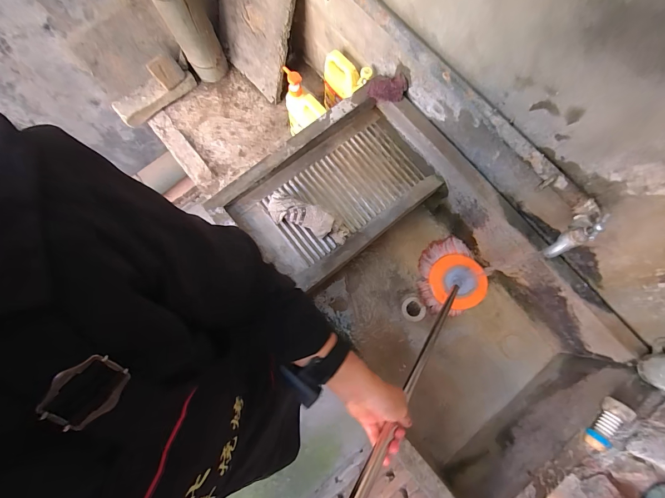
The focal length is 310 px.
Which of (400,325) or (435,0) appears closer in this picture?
(435,0)

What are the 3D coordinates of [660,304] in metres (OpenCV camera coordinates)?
(0.569, 0.096, 0.541)

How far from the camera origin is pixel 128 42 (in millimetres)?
843

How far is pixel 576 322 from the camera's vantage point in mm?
696

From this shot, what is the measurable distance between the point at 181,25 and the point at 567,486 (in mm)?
1371

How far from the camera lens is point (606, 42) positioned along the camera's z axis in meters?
0.363

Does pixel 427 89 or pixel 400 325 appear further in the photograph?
pixel 400 325

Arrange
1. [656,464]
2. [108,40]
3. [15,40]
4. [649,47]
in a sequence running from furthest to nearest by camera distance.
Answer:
[108,40] > [15,40] > [656,464] > [649,47]

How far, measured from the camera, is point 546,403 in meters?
0.714

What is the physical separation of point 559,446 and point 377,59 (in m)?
0.888

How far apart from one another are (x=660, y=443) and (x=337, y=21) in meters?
1.048

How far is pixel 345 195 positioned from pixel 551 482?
2.265ft

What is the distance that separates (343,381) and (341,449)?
1.066m

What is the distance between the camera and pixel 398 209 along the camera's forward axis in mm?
716

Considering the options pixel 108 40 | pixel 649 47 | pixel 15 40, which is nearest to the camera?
pixel 649 47

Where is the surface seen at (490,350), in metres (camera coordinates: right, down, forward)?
(0.426, 0.274, 0.842)

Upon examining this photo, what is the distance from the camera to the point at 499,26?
0.455 m

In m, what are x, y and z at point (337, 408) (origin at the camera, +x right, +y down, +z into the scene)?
(0.019, 0.649, 1.268)

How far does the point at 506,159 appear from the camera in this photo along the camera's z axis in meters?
0.615

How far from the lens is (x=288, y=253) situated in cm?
68.4

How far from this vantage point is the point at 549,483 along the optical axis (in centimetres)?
58.4

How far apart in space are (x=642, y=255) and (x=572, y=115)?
0.864ft

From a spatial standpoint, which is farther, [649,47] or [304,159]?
[304,159]
